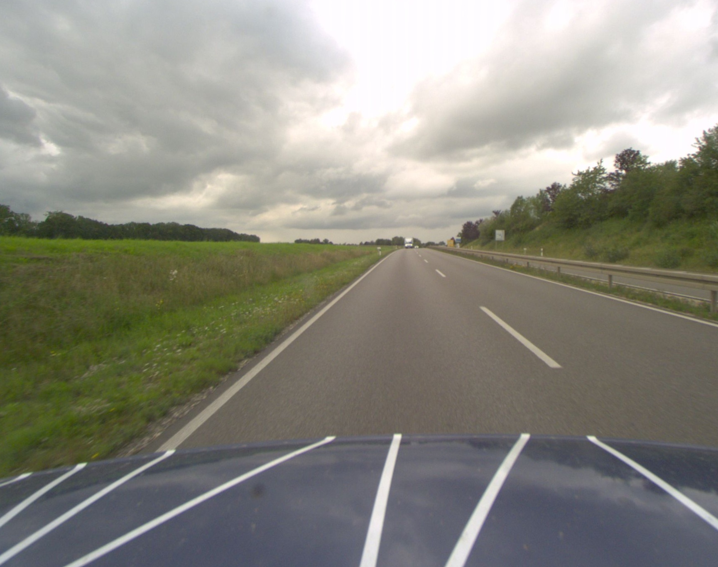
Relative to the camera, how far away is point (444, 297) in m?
10.7

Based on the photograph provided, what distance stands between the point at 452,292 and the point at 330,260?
18961 millimetres

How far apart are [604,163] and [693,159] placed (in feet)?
61.3

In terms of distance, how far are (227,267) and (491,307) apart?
10.0 meters

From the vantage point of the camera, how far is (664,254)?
2439cm

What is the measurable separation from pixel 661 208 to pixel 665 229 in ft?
7.18

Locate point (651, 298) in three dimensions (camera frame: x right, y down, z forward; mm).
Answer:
(7866, 400, 9398)

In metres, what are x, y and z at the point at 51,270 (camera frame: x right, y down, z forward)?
(-6.61, -0.34, 9.04)

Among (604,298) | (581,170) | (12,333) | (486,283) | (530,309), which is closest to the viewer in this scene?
(12,333)

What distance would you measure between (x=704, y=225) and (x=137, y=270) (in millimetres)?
35983

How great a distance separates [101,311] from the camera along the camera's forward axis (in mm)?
8039

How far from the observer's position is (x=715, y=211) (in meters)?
25.5

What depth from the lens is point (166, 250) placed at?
14332mm

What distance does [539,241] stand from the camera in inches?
2278

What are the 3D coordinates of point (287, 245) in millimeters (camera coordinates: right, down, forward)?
(-5025, -2877, 28398)

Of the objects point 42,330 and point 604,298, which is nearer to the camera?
point 42,330

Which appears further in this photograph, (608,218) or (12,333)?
(608,218)

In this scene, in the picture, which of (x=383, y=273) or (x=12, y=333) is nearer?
(x=12, y=333)

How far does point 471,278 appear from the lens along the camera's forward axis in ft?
50.7

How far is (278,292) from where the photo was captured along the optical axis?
47.0 ft

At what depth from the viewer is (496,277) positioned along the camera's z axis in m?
15.5

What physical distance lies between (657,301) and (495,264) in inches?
604

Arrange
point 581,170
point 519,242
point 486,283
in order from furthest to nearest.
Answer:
point 519,242 → point 581,170 → point 486,283
